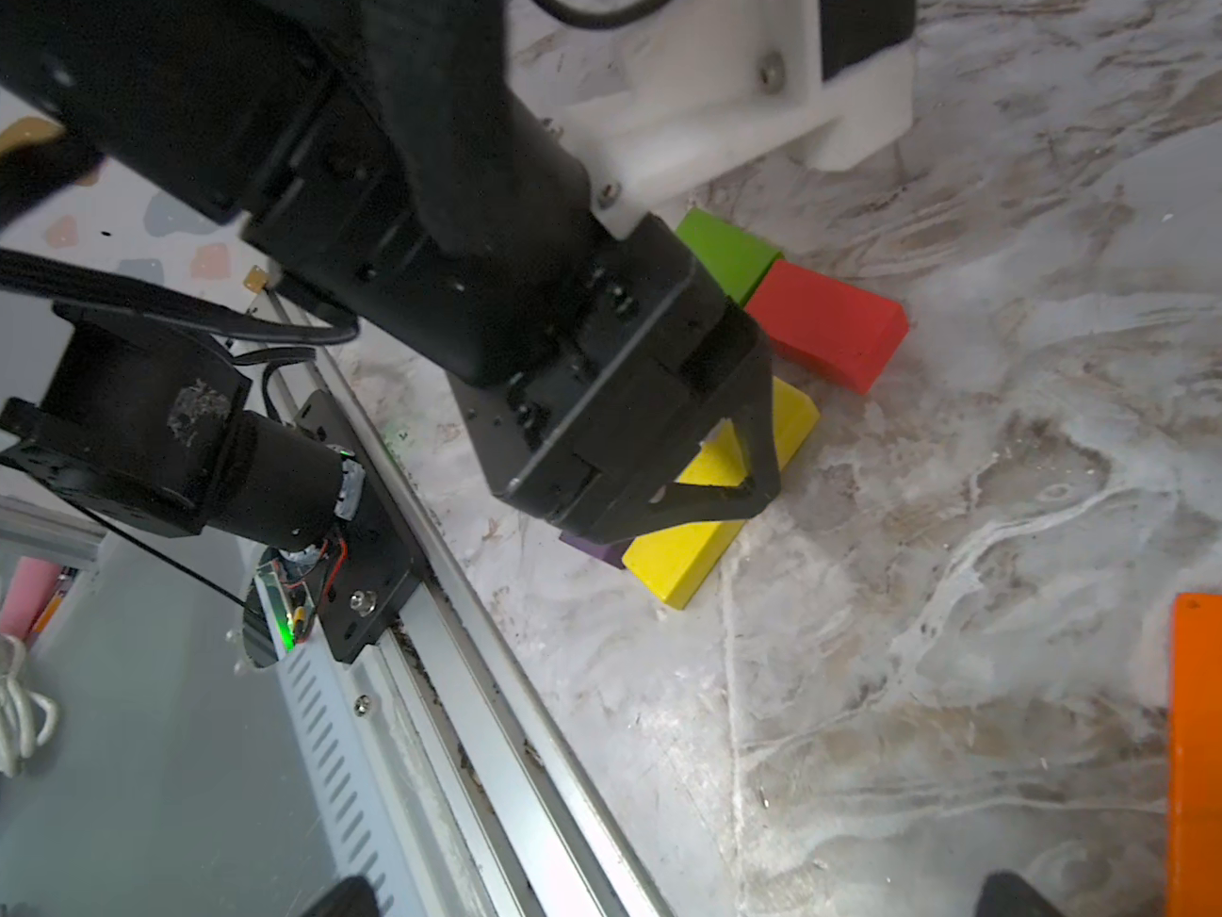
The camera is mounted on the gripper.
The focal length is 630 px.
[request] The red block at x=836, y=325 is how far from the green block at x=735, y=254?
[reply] Around 64 millimetres.
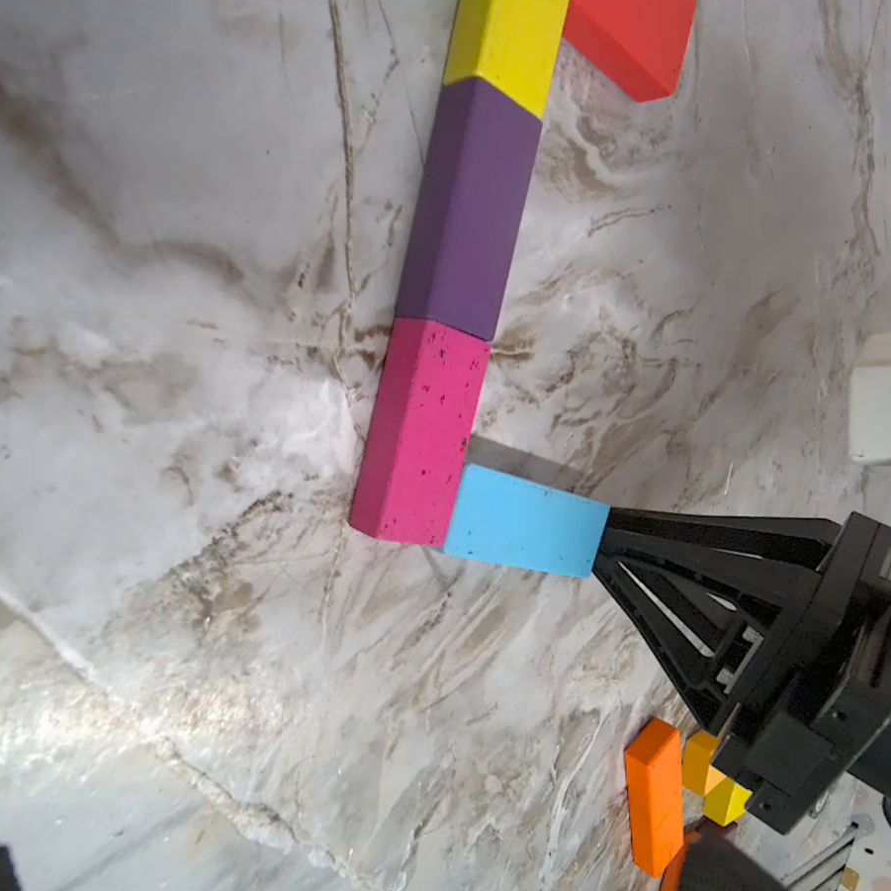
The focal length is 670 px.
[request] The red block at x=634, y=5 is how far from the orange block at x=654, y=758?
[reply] Around 303 millimetres.
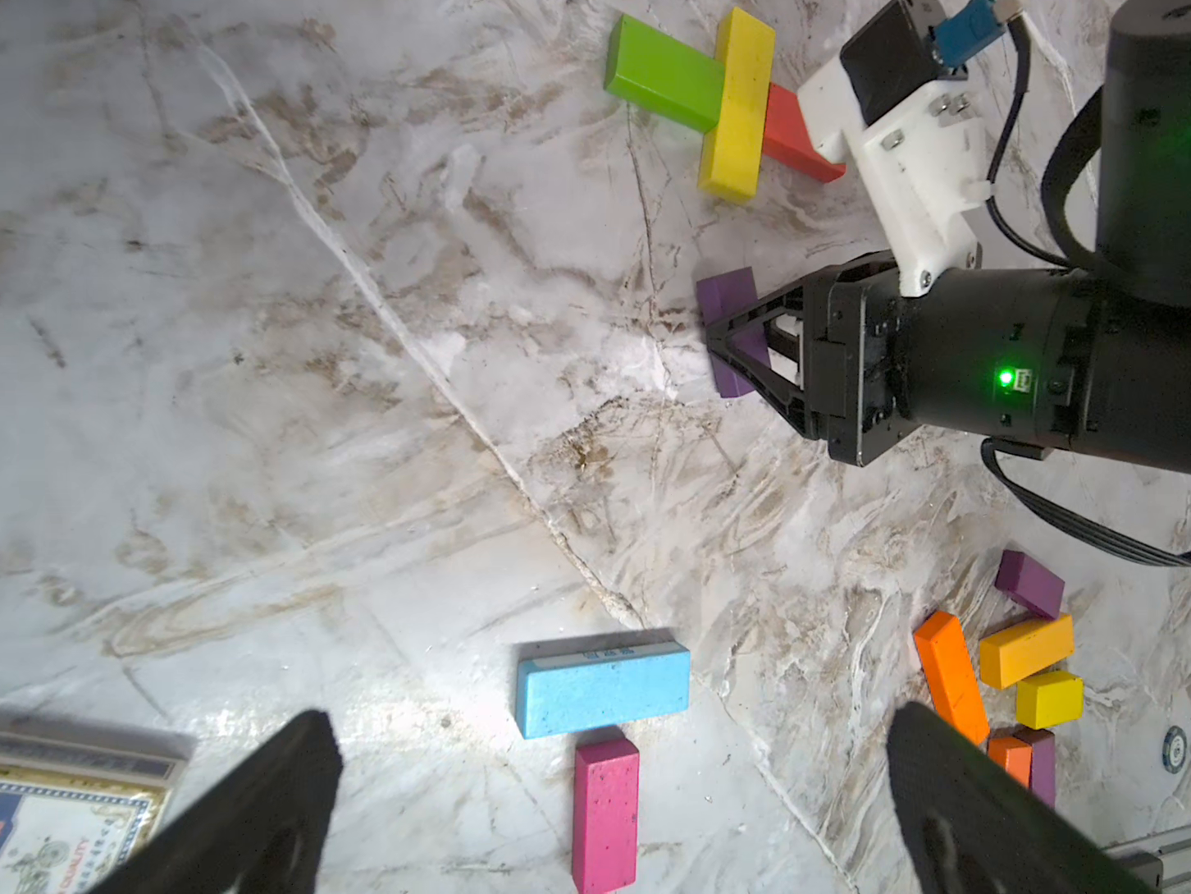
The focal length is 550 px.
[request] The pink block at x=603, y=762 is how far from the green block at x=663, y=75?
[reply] Around 311 millimetres.
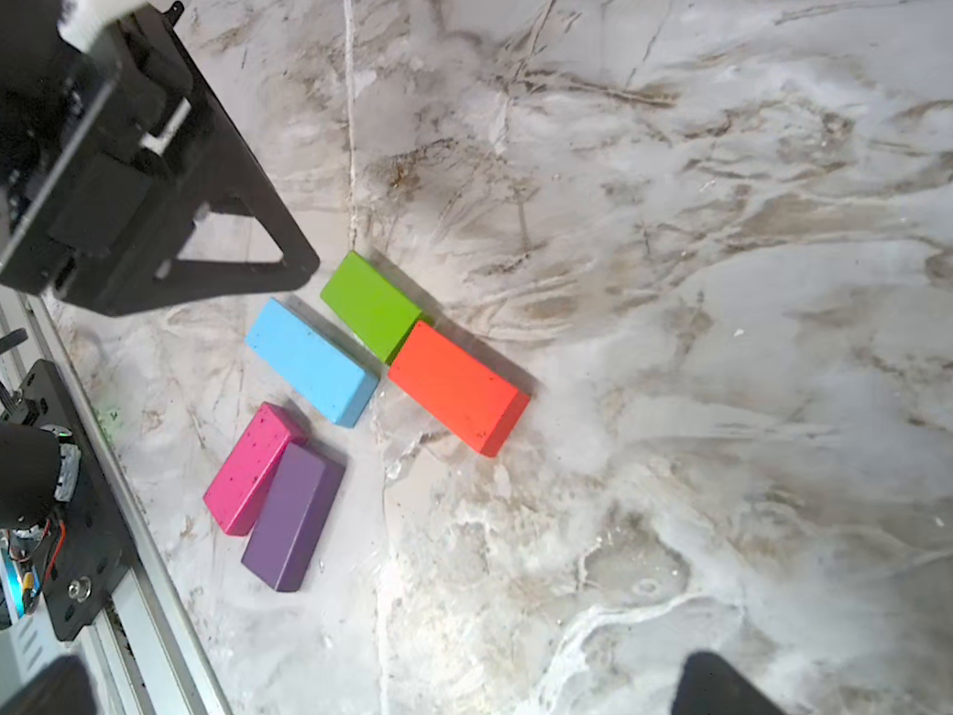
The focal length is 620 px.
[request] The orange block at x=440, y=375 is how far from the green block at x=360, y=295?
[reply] Around 64 millimetres.
